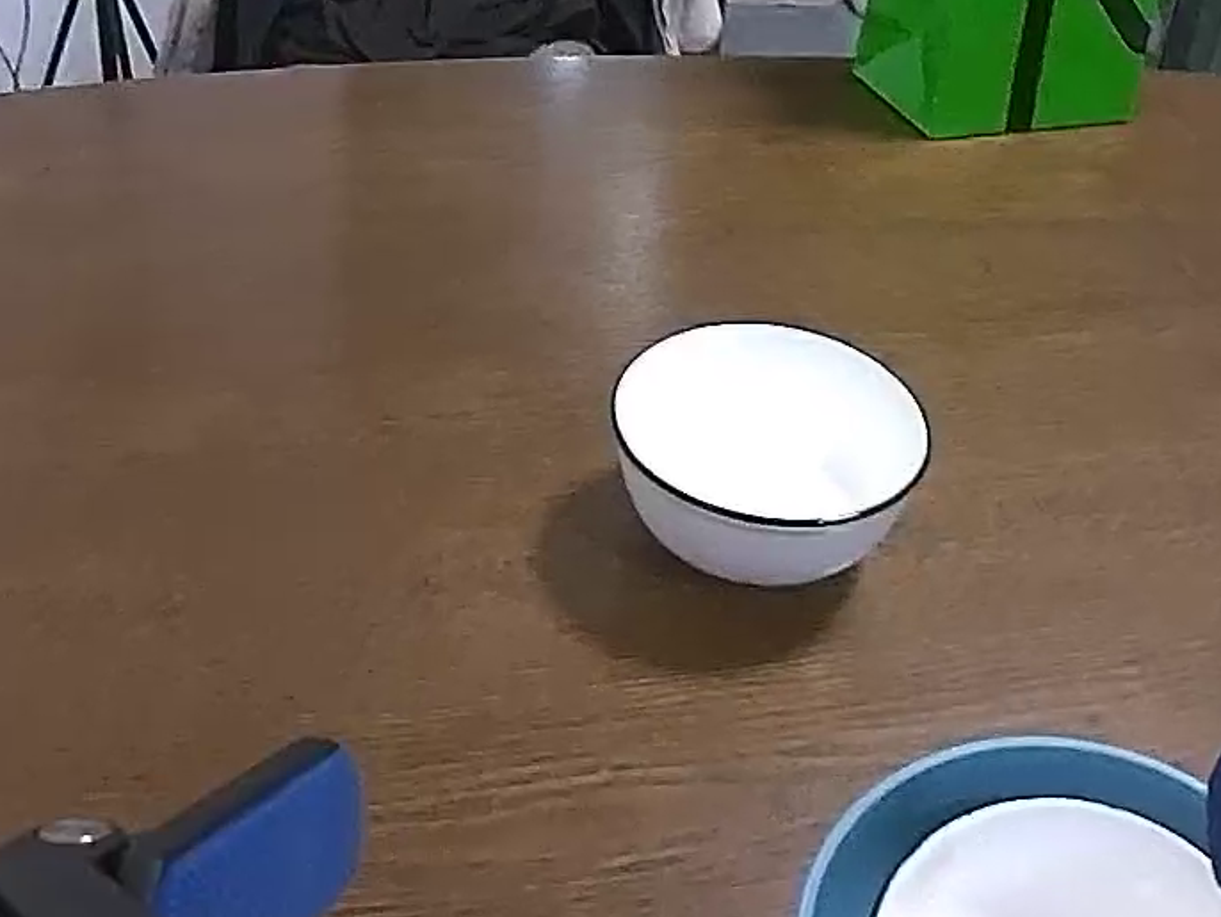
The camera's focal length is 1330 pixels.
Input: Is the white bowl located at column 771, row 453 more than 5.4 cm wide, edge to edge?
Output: Yes.
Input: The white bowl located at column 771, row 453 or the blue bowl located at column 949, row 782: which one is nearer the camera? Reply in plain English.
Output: Of the white bowl located at column 771, row 453 and the blue bowl located at column 949, row 782, the shallower in depth is the blue bowl.
